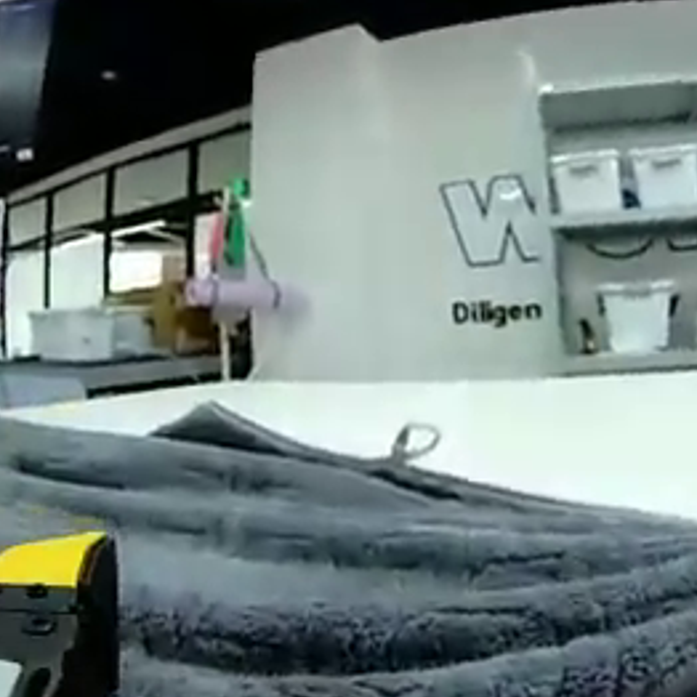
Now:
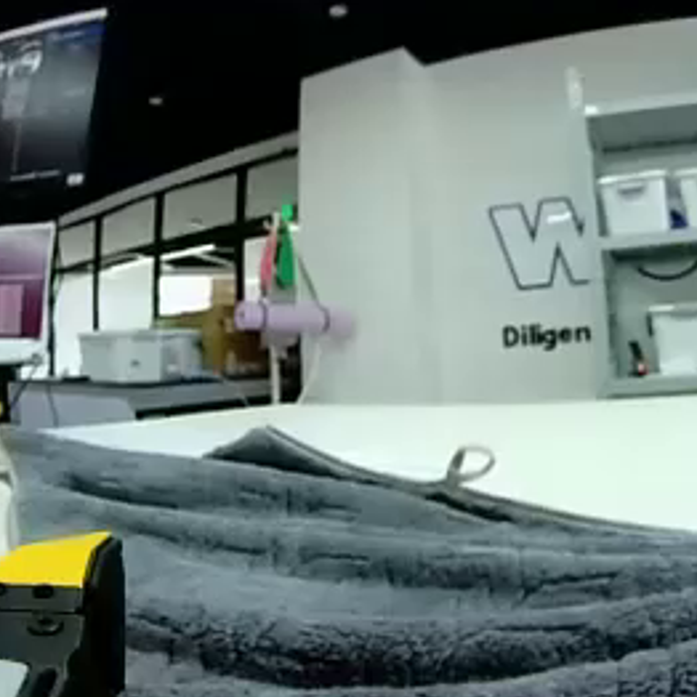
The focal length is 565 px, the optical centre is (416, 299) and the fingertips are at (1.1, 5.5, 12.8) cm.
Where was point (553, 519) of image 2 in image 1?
[500, 497]
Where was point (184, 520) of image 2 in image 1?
[129, 500]
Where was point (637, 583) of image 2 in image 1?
[584, 564]
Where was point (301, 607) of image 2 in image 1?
[243, 589]
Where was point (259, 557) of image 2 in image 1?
[202, 537]
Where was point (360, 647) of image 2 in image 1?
[301, 630]
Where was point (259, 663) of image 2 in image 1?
[200, 647]
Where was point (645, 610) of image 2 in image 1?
[592, 592]
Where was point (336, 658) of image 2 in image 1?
[277, 641]
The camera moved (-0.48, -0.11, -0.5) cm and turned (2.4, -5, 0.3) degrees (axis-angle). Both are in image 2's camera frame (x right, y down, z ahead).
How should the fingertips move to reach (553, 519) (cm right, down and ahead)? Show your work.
Match in image 1: (500, 497)
Lens distortion: too large to triangulate
Estimated depth: about 31.5 cm
Right of the camera: about 8.3 cm
Down from the camera: about 13.3 cm
Offset = (right, down, depth) - fingertips = (8.3, 13.3, 31.5) - (1.1, 5.5, 12.8) = (7.2, 7.8, 18.7) cm
Is that point where the fingertips would close? no
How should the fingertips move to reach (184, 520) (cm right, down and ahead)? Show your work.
Match in image 1: (129, 500)
Lens distortion: too large to triangulate
Estimated depth: about 30.1 cm
Right of the camera: about -13.9 cm
Down from the camera: about 13.3 cm
Offset = (right, down, depth) - fingertips = (-13.9, 13.3, 30.1) - (1.1, 5.5, 12.8) = (-15.0, 7.8, 17.3) cm
Is that point where the fingertips would close? no
